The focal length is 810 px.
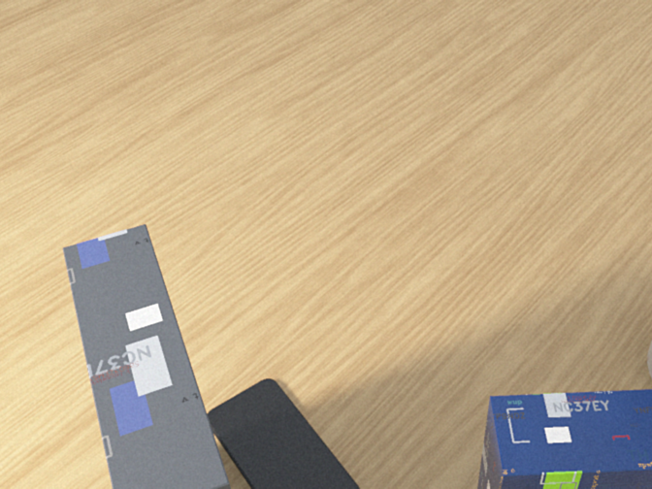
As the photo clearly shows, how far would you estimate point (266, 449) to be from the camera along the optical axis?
0.752m

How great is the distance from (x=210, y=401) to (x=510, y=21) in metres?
0.796

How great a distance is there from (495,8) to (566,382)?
2.385ft

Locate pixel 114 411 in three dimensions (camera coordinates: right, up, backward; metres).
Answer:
(-0.116, -0.092, -0.451)

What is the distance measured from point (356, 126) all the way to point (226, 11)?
38.8cm

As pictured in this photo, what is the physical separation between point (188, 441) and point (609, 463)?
0.252 meters

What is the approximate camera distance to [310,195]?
101.0cm

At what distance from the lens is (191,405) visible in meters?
0.451

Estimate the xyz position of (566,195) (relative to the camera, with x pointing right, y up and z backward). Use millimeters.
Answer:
(292, 60, -980)

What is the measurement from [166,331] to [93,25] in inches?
38.63

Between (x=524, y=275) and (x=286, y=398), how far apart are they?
0.985 feet

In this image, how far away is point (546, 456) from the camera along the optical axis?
19.43 inches

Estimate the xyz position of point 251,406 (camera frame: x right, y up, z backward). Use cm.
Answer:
(-7.1, -15.6, -78.7)

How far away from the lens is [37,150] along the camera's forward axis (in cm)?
110.8

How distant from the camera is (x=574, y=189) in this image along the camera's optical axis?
0.987 metres

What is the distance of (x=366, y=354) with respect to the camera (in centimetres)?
83.1

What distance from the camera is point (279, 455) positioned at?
2.451ft

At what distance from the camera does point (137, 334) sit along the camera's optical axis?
1.605ft
